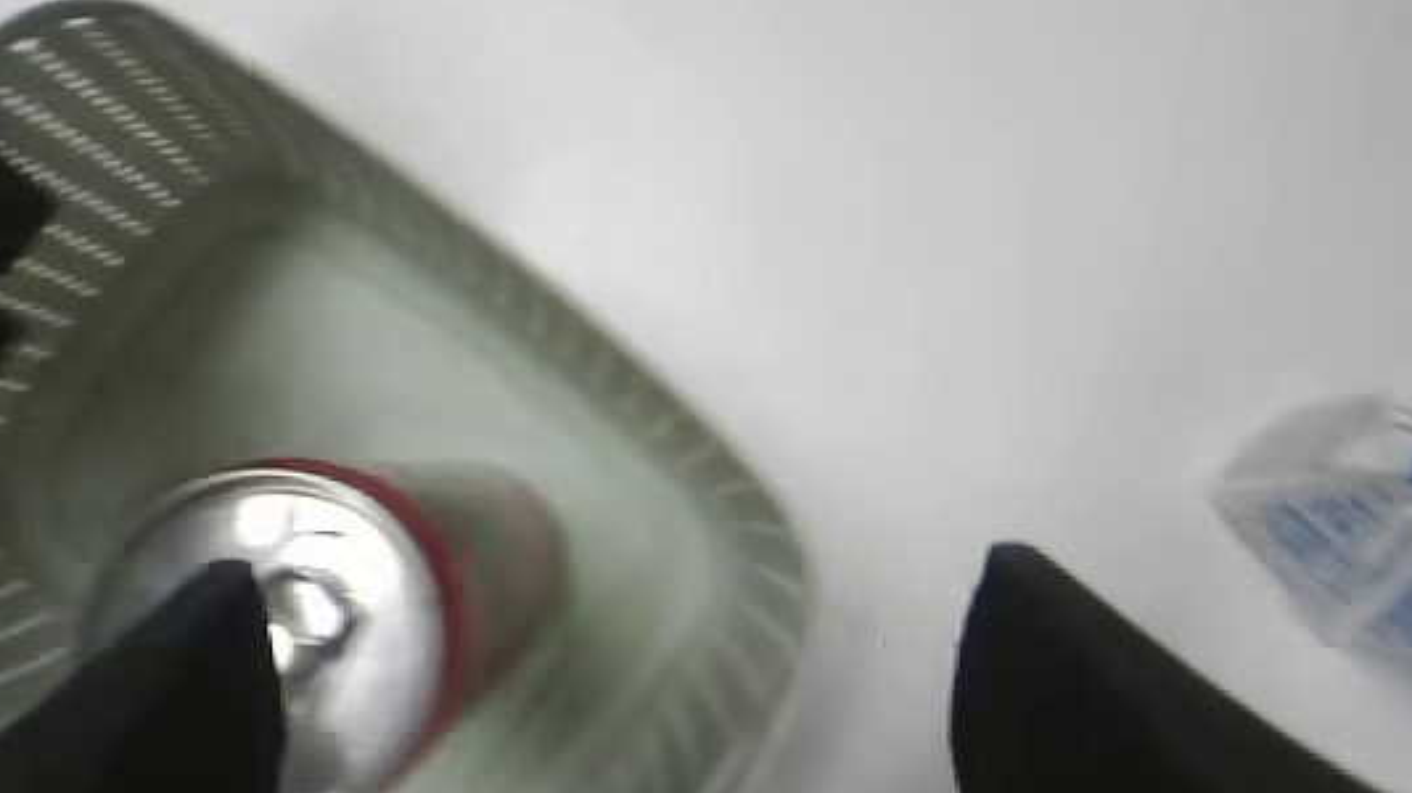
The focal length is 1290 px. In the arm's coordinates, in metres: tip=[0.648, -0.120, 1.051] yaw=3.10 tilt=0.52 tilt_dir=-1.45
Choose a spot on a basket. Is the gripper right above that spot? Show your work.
Basket: at (659, 569)
Where the gripper would land: (687, 551)
Offset right in the picture ≈ -0.008 m
Offset up in the picture ≈ -0.005 m
Picture right, in the arm's axes = (cos(yaw), sin(yaw)) = (cos(3.10), sin(3.10)) = (-0.999, 0.042)
Picture up, in the arm's axes = (-sin(yaw), cos(yaw)) = (-0.042, -0.999)
Move = offset right × picture right + offset up × picture up = -0.008 × (-0.999, 0.042) + (-0.005) × (-0.042, -0.999) = (0.008, 0.005) m
New position = tip + move = (0.648, -0.120) + (0.008, 0.005) = (0.656, -0.115) m
Distance to move = √(0.008² + 0.005²) = 0.009 m
Lined up (within 0.02 m)? 0.009 < 0.02, so yes
